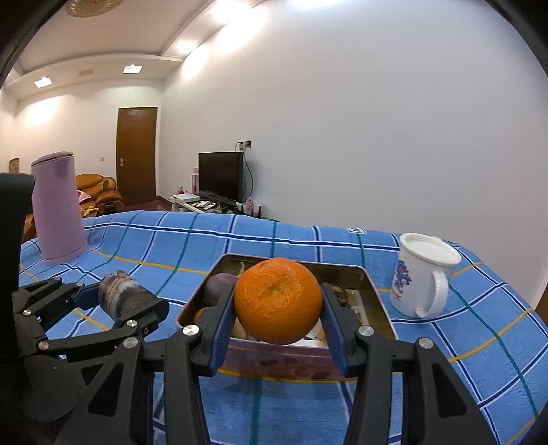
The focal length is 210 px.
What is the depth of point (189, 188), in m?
2.804
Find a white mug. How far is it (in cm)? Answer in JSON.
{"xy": [427, 262], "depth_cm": 20.5}
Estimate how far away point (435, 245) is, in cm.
25.4
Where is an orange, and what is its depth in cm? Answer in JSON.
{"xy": [278, 302], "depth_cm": 9.3}
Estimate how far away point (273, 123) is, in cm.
153.9
